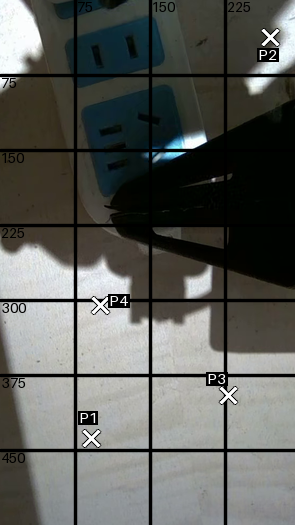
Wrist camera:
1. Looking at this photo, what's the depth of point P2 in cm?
14.8 centimeters.
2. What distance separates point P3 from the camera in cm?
16.5 centimeters.
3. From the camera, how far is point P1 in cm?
16.9 centimeters.
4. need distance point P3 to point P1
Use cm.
6.8 centimeters.
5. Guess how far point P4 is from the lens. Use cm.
16.2 centimeters.
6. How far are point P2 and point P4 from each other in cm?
14.2 centimeters.
